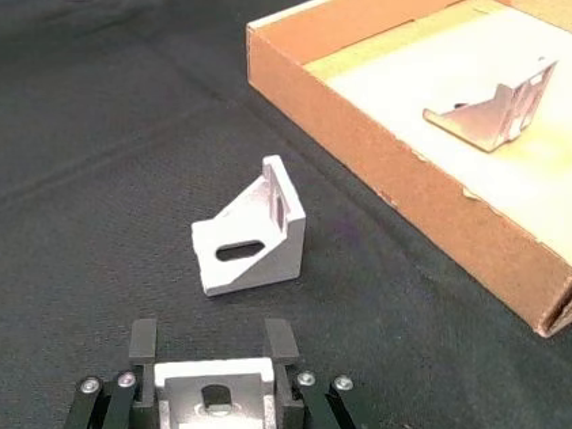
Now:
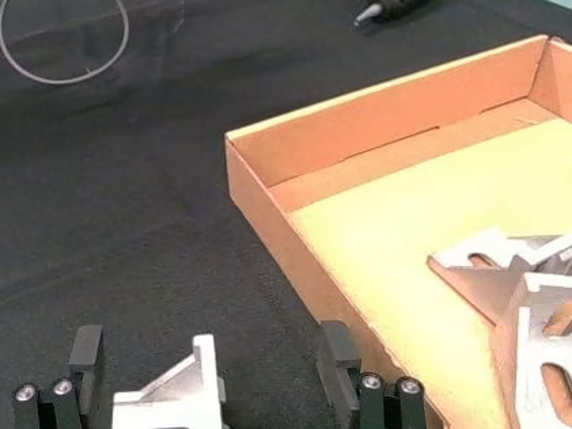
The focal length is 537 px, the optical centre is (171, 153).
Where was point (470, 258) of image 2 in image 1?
[456, 107]
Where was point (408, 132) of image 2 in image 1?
[390, 24]
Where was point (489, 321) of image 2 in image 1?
[481, 148]
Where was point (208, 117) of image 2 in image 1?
[213, 28]
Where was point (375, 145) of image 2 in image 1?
[365, 36]
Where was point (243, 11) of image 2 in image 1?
out of view
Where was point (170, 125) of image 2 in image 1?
[181, 35]
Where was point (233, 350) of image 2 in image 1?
hidden
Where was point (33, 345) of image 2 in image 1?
[107, 205]
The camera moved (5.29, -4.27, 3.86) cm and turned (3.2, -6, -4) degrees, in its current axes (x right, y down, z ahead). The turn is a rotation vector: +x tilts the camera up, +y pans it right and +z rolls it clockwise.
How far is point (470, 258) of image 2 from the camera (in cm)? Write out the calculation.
In image 1: (456, 107)
Lens distortion: small
Corrected for the turn = (456, 107) rotated by (-3.2, 6, 4) degrees = (533, 158)
Parallax in y = 158 − 258 = -100 px
Pixels from centre = 158 − 153 = 5 px
Depth = (focal length × move down − pixels from centre × move ahead) ÷ parallax = (537 × (-4.27) − 5 × 3.86) ÷ (-100) = (-2292.99 − 19.3) ÷ (-100) = -2312.29 ÷ (-100) = 23.1 cm
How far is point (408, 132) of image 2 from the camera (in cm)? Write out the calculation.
In image 1: (390, 24)
Lens distortion: small
Corrected for the turn = (390, 24) rotated by (-3.2, 6, 4) degrees = (464, 68)
Parallax in y = 68 − 132 = -64 px
Pixels from centre = 68 − 153 = -85 px
Depth = (focal length × move down − pixels from centre × move ahead) ÷ parallax = (537 × (-4.27) − (-85) × 3.86) ÷ (-64) = (-2292.99 − (-328.1)) ÷ (-64) = -1964.89 ÷ (-64) = 30.7 cm
